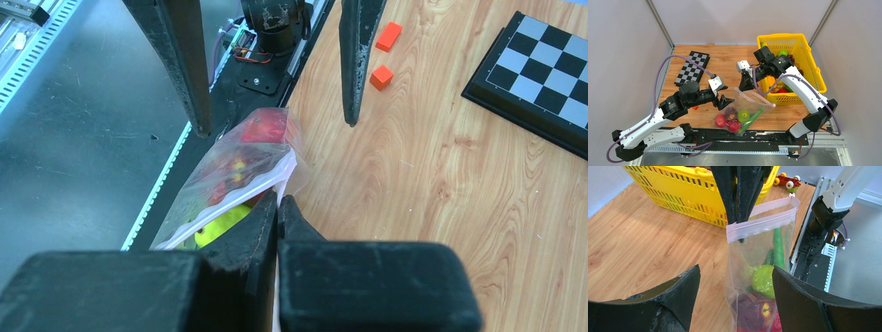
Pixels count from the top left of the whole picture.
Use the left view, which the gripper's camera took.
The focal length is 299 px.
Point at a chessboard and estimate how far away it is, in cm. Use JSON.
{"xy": [548, 75], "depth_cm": 43.7}
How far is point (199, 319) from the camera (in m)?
0.040
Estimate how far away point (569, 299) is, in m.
0.383
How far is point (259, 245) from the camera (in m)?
0.083
